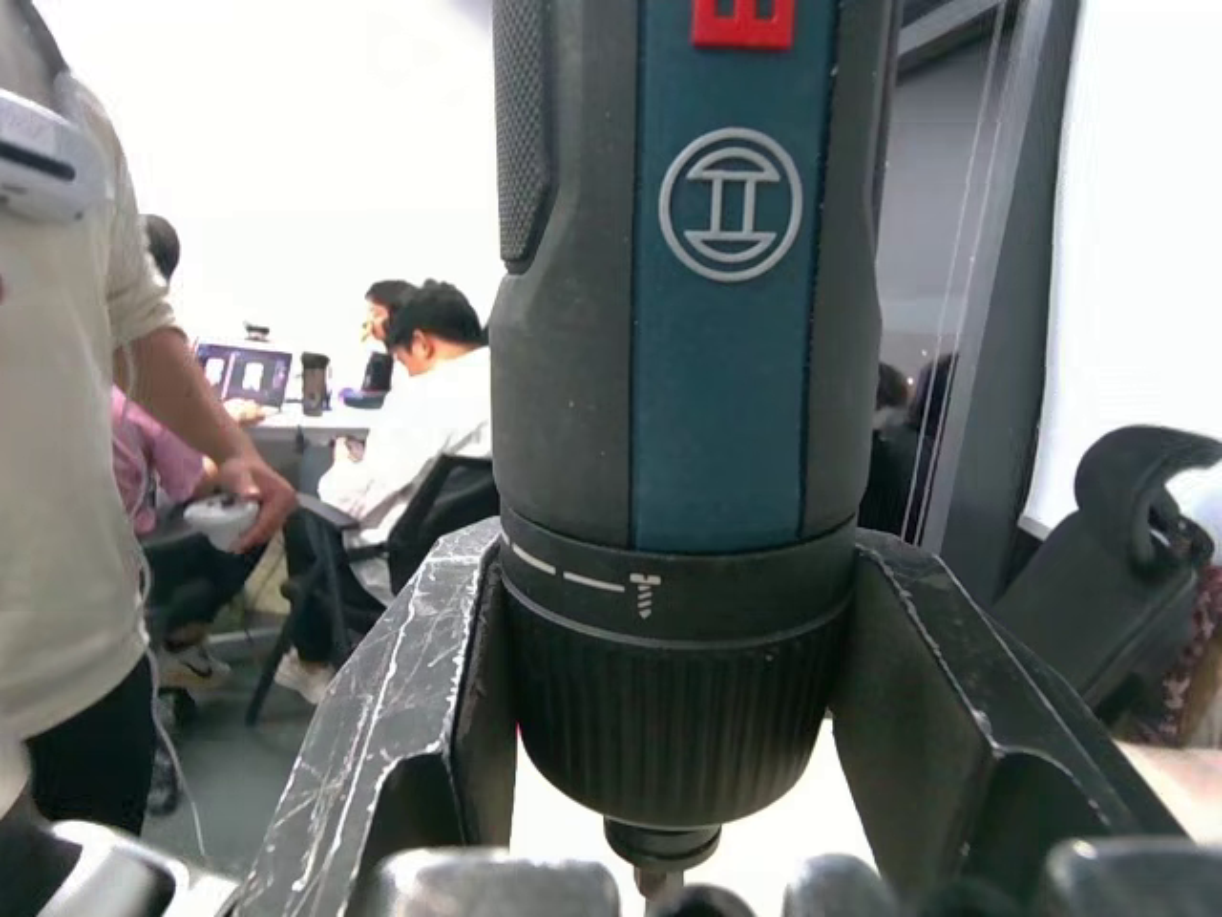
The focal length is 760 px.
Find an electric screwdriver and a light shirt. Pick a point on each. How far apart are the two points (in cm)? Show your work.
Electric screwdriver: at (690, 144), depth ≈ 6.1 cm
Light shirt: at (83, 295), depth ≈ 60.2 cm
Offset across the image ≈ 44.9 cm
Depth offset = 60.2 − 6.1 = 54.1 cm
Distance = √(offset across the image² + depth offset²) = √(44.9² + 54.1²) = 70.3 cm
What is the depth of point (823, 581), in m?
0.07
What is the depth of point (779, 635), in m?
0.07
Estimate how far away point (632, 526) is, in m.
0.07
